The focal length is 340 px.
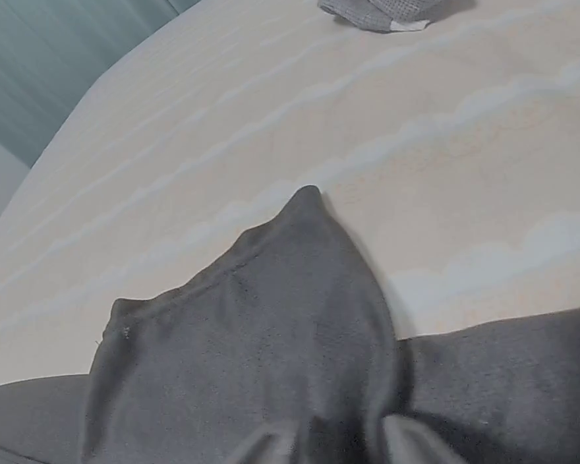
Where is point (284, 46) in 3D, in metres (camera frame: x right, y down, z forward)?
(-0.008, -0.173, 0.301)

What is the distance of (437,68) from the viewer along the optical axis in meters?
0.171

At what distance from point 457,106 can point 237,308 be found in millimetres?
137

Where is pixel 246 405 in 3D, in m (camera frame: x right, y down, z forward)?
(-0.017, 0.061, 0.113)

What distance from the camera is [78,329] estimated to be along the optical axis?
0.220 m

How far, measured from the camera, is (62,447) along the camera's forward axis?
159mm

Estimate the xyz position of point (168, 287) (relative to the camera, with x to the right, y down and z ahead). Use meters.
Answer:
(-0.067, 0.030, 0.185)

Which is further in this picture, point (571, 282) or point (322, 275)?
point (322, 275)

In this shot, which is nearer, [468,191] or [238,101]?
[468,191]

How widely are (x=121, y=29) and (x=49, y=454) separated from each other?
176.4cm

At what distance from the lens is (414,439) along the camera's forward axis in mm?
68

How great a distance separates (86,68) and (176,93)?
1649 mm

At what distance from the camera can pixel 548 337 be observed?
0.232ft

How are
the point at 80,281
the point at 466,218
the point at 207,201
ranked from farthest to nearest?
the point at 80,281, the point at 207,201, the point at 466,218

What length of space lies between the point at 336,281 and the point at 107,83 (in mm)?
1119

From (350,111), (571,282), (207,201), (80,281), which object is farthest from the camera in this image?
(80,281)

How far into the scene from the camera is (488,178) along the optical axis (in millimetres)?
118

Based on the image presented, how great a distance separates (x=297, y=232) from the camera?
143 millimetres

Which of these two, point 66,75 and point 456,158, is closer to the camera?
point 456,158

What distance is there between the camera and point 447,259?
0.110 meters

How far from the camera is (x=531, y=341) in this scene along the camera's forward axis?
0.240 ft

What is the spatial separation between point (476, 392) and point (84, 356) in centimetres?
22.2

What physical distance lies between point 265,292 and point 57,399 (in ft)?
0.570
